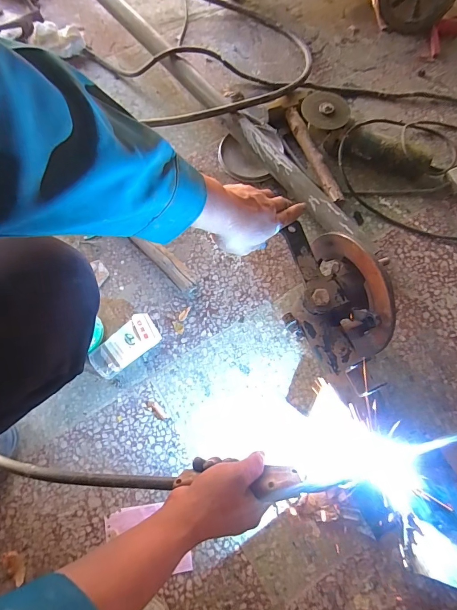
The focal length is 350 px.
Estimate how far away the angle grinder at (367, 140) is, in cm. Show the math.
Edge pixels: (301, 101), (425, 182)
Physical size ≈ 31.9 cm
Size in the image = √((425 − 301)² + (182 − 101)²) = 148 px
Depth = focal length × physical size ÷ size in the image = 350 × 31.9 ÷ 148 = 75.4 cm
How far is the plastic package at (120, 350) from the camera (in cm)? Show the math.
Edge pixels: (94, 369), (153, 323)
Physical size ≈ 13.8 cm
Size in the image = √((153 − 94)² + (369 − 323)²) = 75 px
Depth = focal length × physical size ÷ size in the image = 350 × 13.8 ÷ 75 = 64.4 cm
